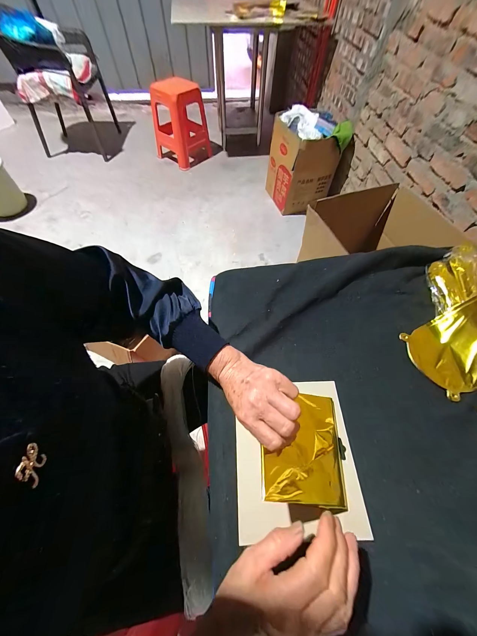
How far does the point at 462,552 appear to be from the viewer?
26.7 centimetres

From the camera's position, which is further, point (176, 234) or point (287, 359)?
point (176, 234)

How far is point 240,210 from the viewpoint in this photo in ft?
5.462

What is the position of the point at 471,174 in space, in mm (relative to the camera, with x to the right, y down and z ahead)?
(810, -501, 774)

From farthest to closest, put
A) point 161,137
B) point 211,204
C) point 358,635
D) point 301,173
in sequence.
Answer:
point 161,137
point 211,204
point 301,173
point 358,635

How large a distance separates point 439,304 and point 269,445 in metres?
0.429

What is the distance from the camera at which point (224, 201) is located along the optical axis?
5.629 feet

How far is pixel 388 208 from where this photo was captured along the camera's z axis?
0.953 metres

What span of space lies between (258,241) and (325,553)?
5.049 ft

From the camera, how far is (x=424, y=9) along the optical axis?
0.888m

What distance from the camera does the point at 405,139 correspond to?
1007mm

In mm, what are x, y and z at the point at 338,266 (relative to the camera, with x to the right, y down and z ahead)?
(214, -111, 477)

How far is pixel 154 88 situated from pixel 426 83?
161.1cm

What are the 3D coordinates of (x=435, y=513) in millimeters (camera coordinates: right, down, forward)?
(254, 253, 288)

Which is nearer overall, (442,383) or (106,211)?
(442,383)

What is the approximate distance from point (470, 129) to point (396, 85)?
513 mm

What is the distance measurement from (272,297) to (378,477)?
32.2 cm

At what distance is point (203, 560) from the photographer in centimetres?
35.9

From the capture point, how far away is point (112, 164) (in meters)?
1.989

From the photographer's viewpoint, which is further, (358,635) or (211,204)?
(211,204)

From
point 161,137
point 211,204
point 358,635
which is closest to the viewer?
point 358,635

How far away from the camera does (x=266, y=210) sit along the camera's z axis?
1.683 meters

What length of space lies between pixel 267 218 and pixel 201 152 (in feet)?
3.080
